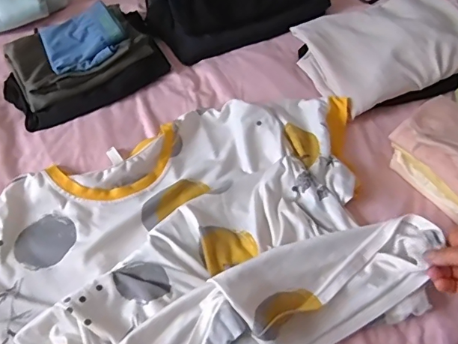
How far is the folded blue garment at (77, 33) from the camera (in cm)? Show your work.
Edges: (48, 61), (122, 26)
Physical size ≈ 15.0 cm
Size in the image = sqrt((122 - 48)^2 + (61 - 26)^2) = 82 px
Focal length ≈ 460 px
Distance from the camera = focal length * physical size / size in the image = 460 * 15.0 / 82 = 84.1 cm
